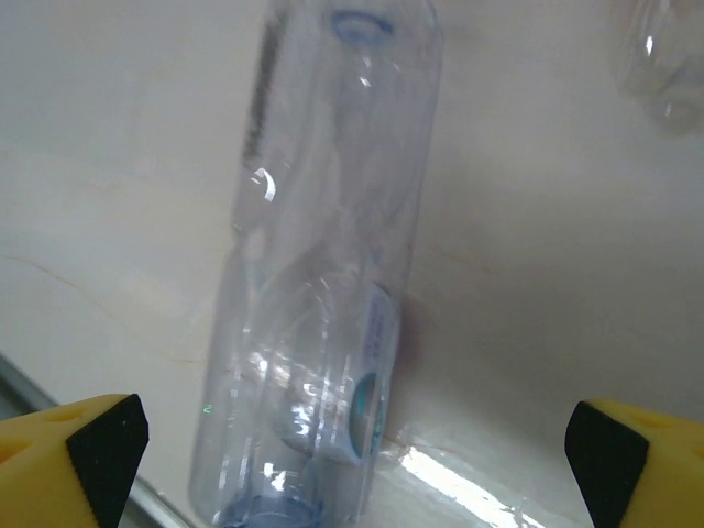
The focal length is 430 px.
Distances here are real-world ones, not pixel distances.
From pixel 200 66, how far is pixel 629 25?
0.16 m

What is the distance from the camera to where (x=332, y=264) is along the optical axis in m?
0.16

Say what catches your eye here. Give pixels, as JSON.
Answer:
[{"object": "clear blue-capped bottle", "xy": [320, 286]}]

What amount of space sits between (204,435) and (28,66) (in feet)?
0.72

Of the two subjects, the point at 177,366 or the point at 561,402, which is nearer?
the point at 561,402

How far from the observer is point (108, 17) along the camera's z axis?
8.43 inches

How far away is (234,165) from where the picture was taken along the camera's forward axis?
180 mm

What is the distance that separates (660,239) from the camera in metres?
0.12

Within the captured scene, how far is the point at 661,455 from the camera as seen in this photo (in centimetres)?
6.8

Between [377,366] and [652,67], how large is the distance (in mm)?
126

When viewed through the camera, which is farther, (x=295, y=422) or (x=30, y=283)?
(x=30, y=283)

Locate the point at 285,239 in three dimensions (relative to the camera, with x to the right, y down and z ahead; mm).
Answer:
(-25, -10, 168)

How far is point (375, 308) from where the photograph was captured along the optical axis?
0.502 ft

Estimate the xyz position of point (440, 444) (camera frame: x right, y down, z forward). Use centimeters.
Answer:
(3.0, 6.0, 14.2)

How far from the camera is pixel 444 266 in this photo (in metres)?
0.14

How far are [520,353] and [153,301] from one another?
0.498 feet

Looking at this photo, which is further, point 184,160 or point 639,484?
point 184,160

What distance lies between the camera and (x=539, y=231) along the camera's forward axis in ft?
0.44
